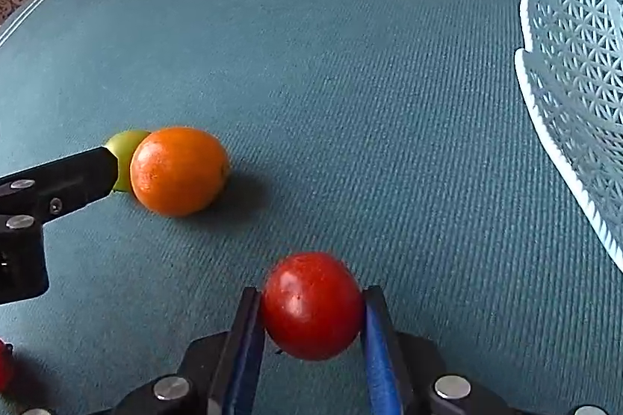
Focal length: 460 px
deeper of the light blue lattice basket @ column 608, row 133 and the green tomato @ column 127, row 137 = green tomato
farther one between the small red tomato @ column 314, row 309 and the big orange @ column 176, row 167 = big orange
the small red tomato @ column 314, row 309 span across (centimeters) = 2.5
